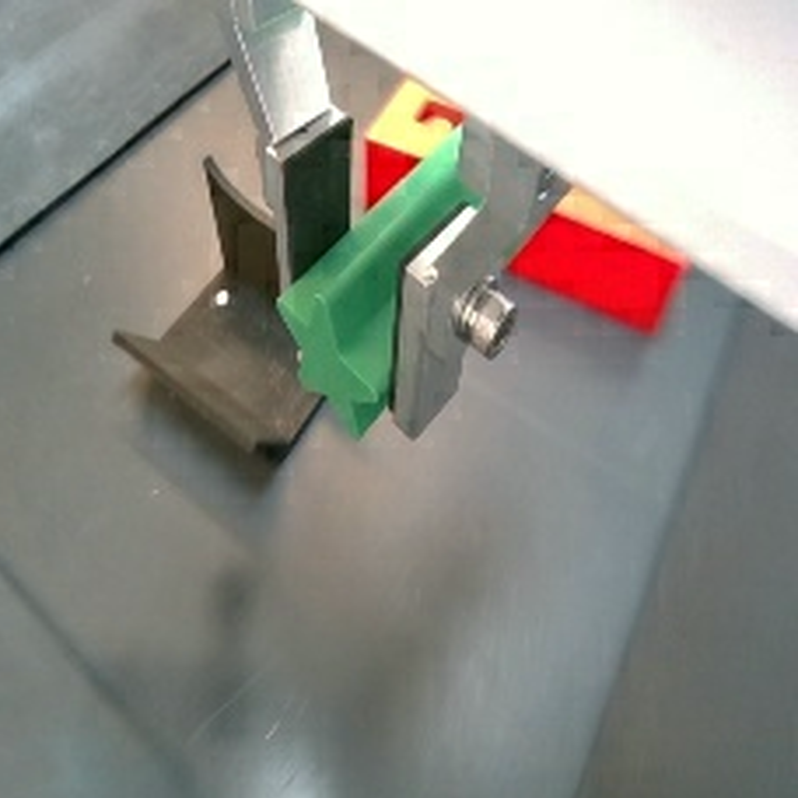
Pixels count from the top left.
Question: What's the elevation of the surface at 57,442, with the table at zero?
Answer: approx. 0.0 cm

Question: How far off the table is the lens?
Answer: approx. 28.3 cm

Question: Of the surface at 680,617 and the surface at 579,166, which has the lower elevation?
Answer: the surface at 680,617

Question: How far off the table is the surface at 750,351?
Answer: approx. 1.6 cm

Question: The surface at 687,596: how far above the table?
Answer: approx. 2.3 cm

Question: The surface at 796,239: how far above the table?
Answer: approx. 24.4 cm

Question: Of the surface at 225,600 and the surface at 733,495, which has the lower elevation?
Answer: the surface at 225,600

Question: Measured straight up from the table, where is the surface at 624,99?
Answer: approx. 24.7 cm

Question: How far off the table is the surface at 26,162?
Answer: approx. 2.8 cm

